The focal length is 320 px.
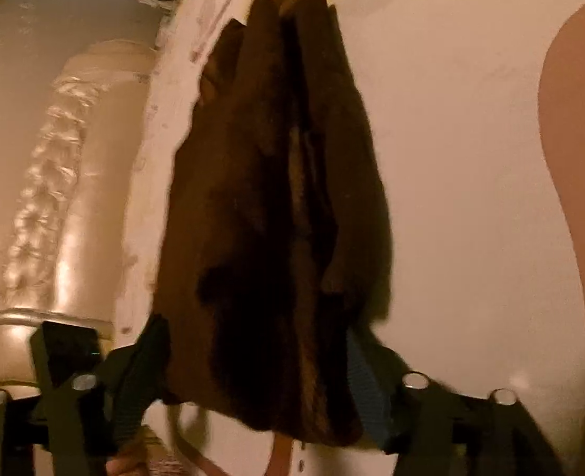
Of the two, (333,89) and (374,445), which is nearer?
(374,445)

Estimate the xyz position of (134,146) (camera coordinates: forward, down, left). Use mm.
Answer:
(1243, -398, 667)

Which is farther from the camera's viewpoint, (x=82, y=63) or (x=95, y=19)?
(x=95, y=19)

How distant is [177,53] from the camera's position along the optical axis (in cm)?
77.1

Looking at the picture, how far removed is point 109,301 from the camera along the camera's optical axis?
1004 millimetres

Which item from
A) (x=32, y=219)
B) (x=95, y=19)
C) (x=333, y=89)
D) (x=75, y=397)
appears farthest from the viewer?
(x=95, y=19)

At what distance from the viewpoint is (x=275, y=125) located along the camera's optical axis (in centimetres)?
13.3

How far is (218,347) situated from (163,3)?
2680 mm

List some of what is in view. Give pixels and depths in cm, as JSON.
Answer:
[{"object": "padded headboard", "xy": [57, 192], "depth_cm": 108.7}, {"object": "cloth", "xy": [278, 213], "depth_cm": 12.5}]

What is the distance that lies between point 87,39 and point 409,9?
234.8 cm

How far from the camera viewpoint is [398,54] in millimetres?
116

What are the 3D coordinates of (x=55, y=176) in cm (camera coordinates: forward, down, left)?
(110.9, -26.9, 100.5)

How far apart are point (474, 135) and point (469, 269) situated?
4.1 cm

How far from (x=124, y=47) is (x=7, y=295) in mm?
1445

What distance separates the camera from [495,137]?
0.081 m

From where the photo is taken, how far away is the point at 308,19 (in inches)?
5.83

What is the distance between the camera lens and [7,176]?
3.825 feet

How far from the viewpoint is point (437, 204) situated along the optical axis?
0.098 meters
